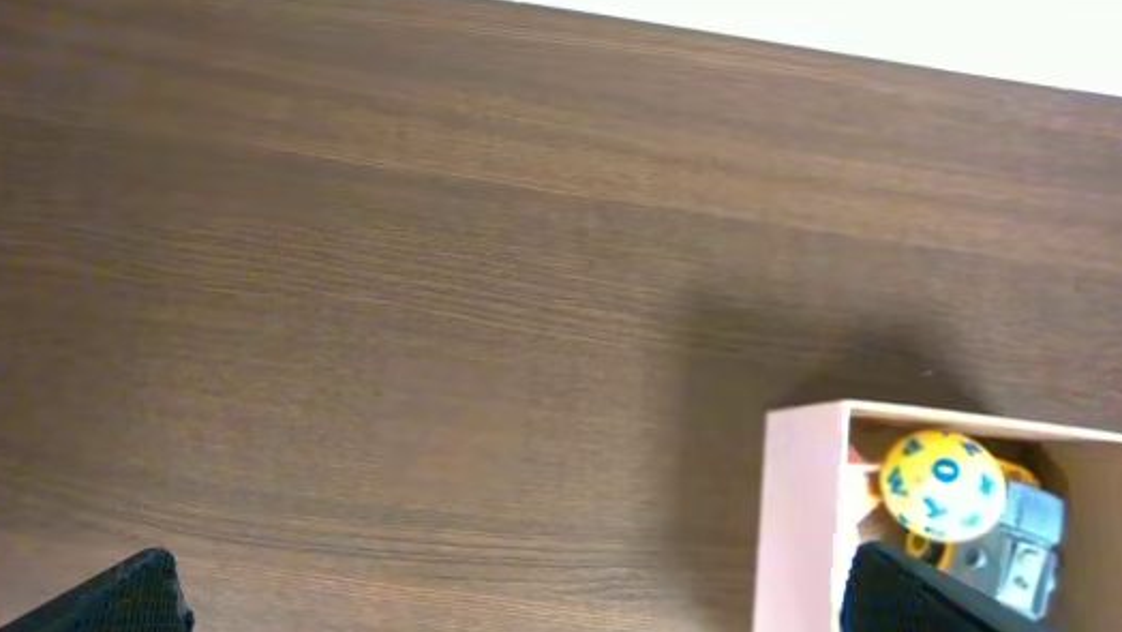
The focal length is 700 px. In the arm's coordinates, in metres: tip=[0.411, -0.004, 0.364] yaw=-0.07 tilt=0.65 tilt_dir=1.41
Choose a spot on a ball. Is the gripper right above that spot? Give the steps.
Ball: at (941, 478)
Going straight down, the gripper lands at: (482, 497)
Gap right in the image ≈ 0.262 m
Gap up in the image ≈ 0.013 m
Image right, in the arm's axes = (cos(yaw), sin(yaw)) = (cos(-0.07), sin(-0.07)) = (0.998, -0.070)
Image up, in the arm's axes = (-sin(yaw), cos(yaw)) = (0.070, 0.998)
Move = gap right * image right + gap up * image up = 0.262 * (0.998, -0.070) + 0.013 * (0.070, 0.998) = (0.262, -0.005) m
Target = tip + move = (0.411, -0.004) + (0.262, -0.005) = (0.673, -0.009) m
Distance to move = sqrt(0.262^2 + (-0.005)^2) = 0.262 m
Lined up (within 0.02 m)? 0.262 >= 0.02, so no
